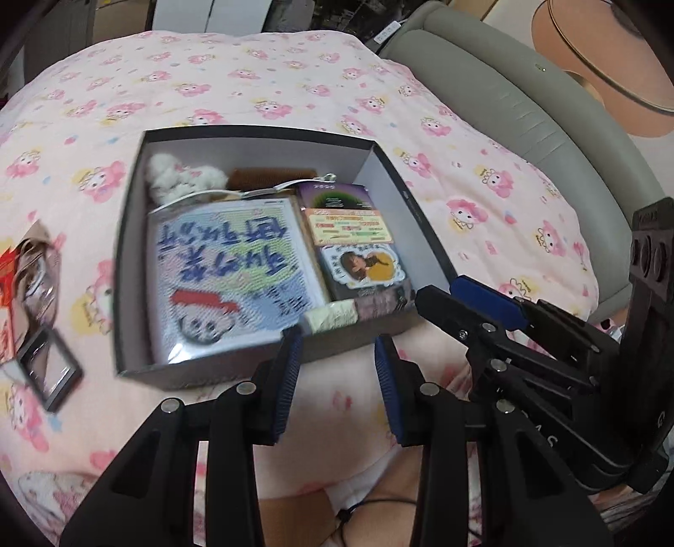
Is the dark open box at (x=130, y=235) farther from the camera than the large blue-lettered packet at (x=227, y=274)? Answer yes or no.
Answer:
No.
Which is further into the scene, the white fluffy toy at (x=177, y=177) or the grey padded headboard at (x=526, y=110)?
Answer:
The grey padded headboard, it's more distant.
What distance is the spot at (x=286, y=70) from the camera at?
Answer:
Roughly 0.580 meters from the viewpoint.
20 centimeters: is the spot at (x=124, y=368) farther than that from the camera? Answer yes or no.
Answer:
No.
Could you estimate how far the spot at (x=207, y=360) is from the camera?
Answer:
That's 0.141 meters.
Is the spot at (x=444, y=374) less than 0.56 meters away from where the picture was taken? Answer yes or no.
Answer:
Yes.
